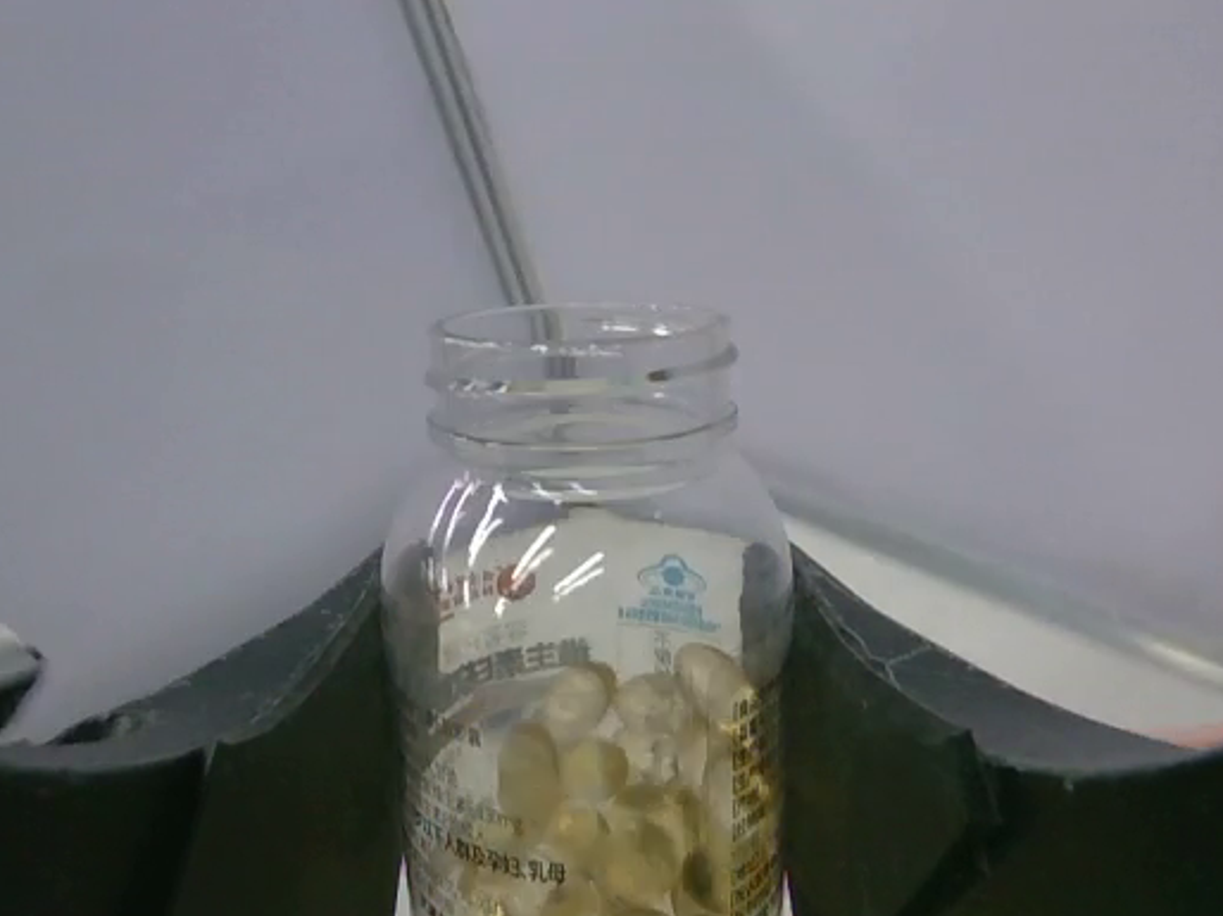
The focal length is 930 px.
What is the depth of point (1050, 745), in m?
0.066
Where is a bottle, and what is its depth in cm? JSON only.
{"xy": [588, 562], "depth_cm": 9.7}
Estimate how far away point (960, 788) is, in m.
0.062
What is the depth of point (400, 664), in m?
0.107
